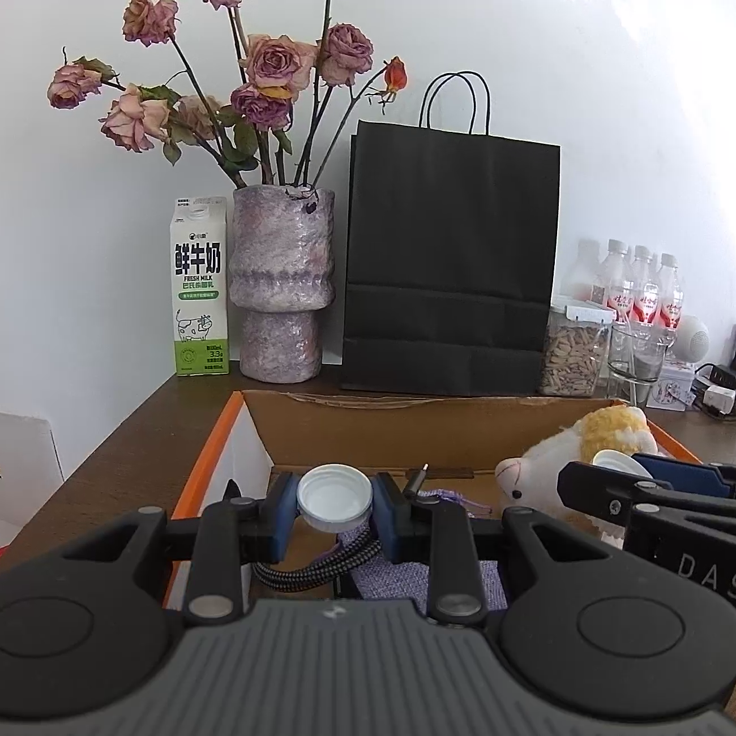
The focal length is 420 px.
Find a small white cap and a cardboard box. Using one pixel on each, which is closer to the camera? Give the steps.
Small white cap: at (334, 494), depth ≈ 13.5 cm
Cardboard box: at (265, 433), depth ≈ 32.5 cm
Depths: 13.5 < 32.5
Closer to the camera: small white cap
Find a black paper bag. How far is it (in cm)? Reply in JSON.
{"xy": [451, 215], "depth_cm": 45.9}
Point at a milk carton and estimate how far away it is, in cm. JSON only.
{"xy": [199, 218], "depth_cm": 48.5}
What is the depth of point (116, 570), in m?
0.064
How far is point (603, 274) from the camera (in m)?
0.534
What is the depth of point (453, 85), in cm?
47.2
